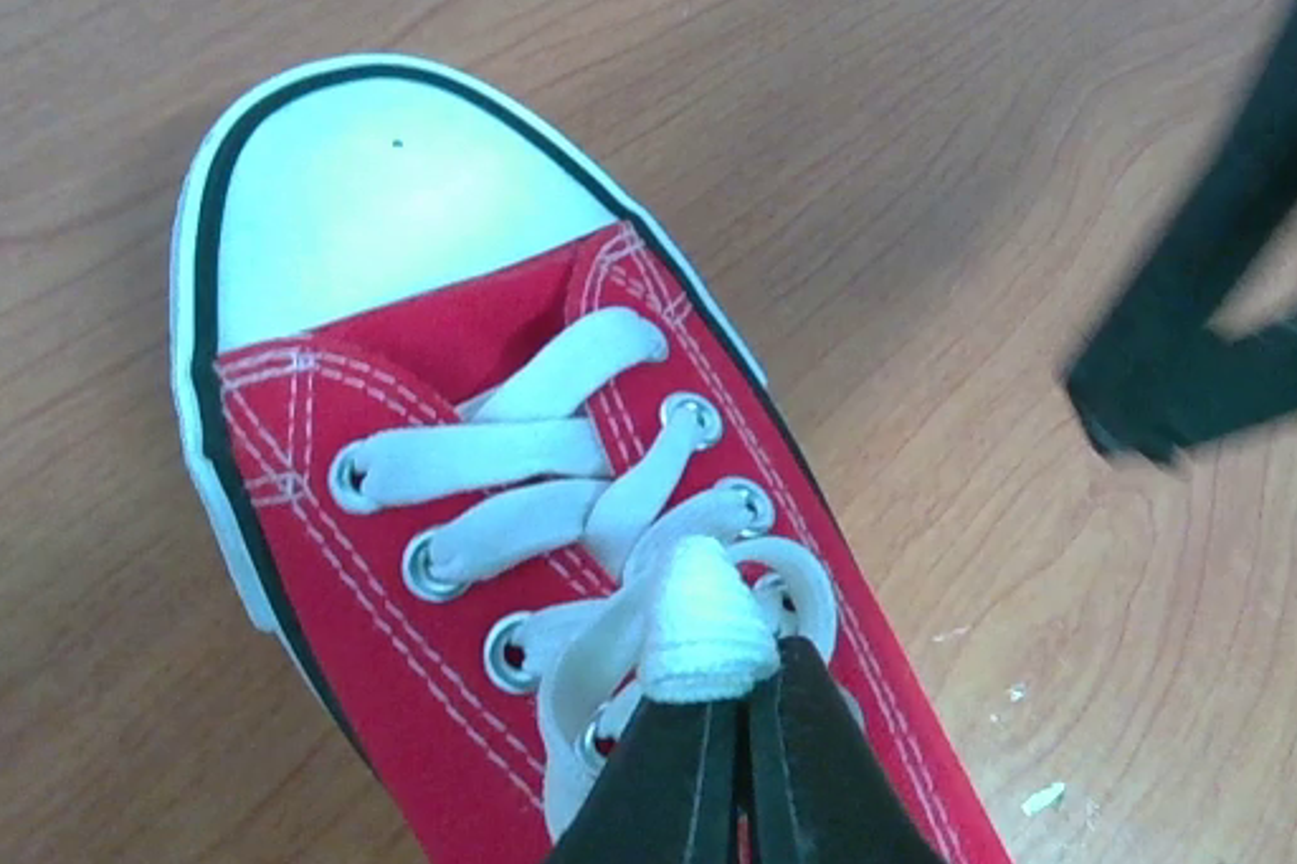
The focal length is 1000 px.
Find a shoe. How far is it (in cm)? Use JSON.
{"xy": [512, 500], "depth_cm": 13.4}
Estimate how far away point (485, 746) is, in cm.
12.3
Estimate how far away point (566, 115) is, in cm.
22.5
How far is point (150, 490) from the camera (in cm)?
16.4
